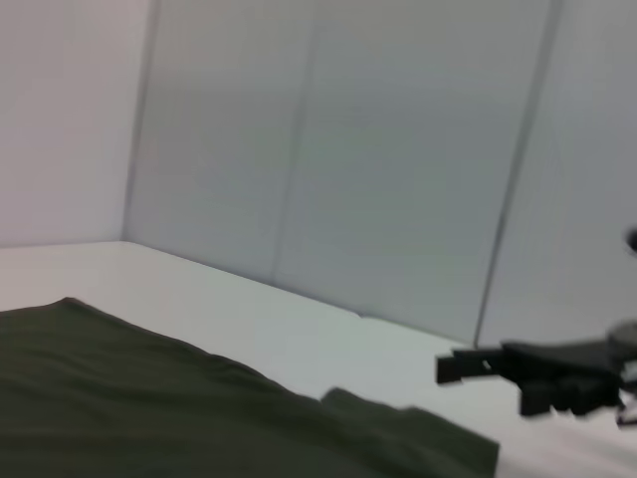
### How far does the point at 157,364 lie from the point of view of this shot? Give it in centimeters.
That's 63.8 cm.

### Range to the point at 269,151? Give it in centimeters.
104.2 cm or so.

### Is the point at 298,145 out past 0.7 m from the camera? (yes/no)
Yes

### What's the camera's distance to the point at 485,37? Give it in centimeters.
Maybe 84.8 cm.

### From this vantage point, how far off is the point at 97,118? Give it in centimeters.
Close to 111.6 cm.

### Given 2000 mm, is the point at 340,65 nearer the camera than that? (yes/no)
Yes

